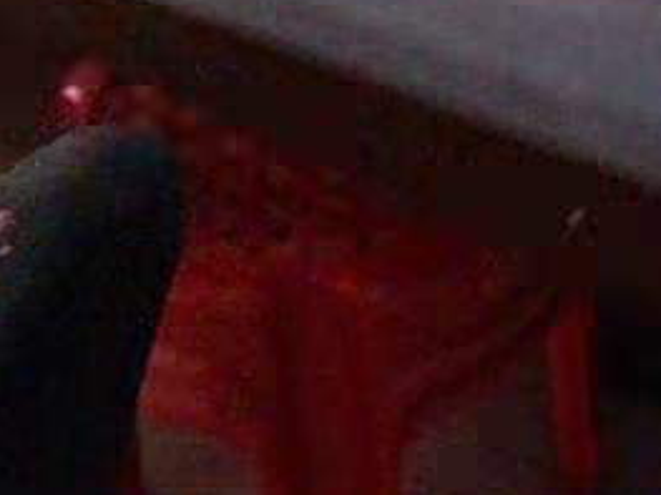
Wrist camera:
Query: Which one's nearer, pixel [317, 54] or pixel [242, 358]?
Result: Pixel [317, 54].
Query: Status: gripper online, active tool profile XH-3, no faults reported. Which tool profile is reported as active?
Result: The active tool profile is XH-3.
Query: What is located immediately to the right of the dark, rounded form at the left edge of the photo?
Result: A large red object is next to the dark, rounded form, on its right.
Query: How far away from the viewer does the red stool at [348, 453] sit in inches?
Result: 20.9 inches.
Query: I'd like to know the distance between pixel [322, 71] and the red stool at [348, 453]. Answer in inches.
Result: 14.0 inches.
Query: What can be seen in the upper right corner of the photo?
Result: It is a pale grey surface with a slanting lower edge, although its exact identity is unclear.
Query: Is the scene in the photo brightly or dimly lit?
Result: The scene is dimly lit.
